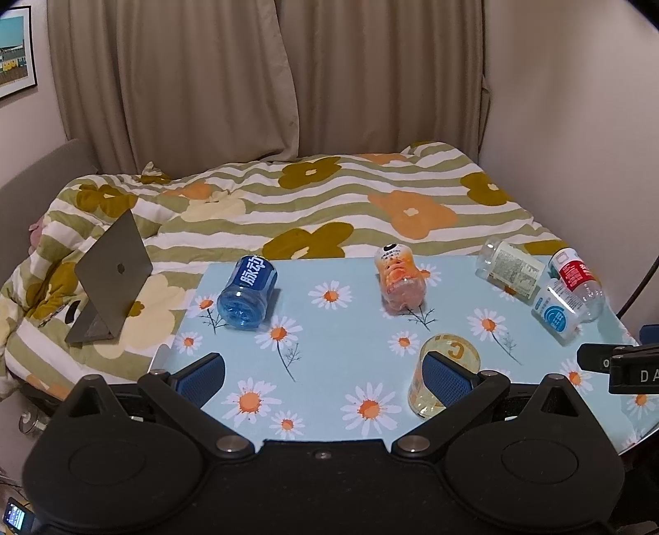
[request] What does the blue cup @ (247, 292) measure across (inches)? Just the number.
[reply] 2.4
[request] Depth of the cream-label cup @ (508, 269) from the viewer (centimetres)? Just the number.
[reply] 40.5
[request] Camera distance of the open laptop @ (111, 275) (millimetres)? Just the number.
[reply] 622
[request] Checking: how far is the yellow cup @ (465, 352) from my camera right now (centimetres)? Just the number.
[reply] 27.0
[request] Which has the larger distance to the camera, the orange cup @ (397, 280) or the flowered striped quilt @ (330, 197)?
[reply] flowered striped quilt
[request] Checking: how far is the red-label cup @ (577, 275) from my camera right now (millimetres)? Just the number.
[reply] 369
